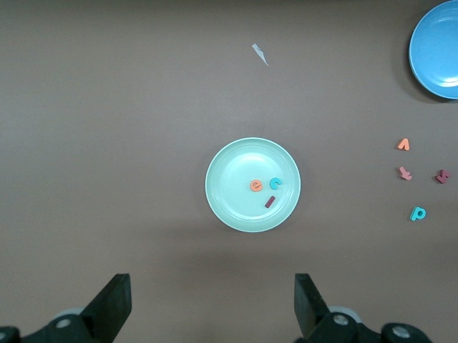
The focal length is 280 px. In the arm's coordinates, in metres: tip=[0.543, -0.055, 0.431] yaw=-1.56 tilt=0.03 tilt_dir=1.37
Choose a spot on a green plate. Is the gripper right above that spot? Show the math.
Green plate: pixel (247, 160)
Where the gripper would land: (232, 187)
Offset right in the image ≈ 0.034 m
Offset up in the image ≈ 0.057 m
Image right, in the arm's axes = (cos(yaw), sin(yaw)) = (cos(-1.56), sin(-1.56)) = (0.011, -1.000)
Image up, in the arm's axes = (-sin(yaw), cos(yaw)) = (1.000, 0.011)
Move = offset right × image right + offset up × image up = 0.034 × (0.011, -1.000) + 0.057 × (1.000, 0.011) = (0.057, -0.033) m
Goal = tip + move = (0.543, -0.055) + (0.057, -0.033) = (0.600, -0.088) m
Distance to move = √(0.057² + (-0.033)²) = 0.066 m
Lined up (within 0.02 m)? 0.066 ≥ 0.02, so no
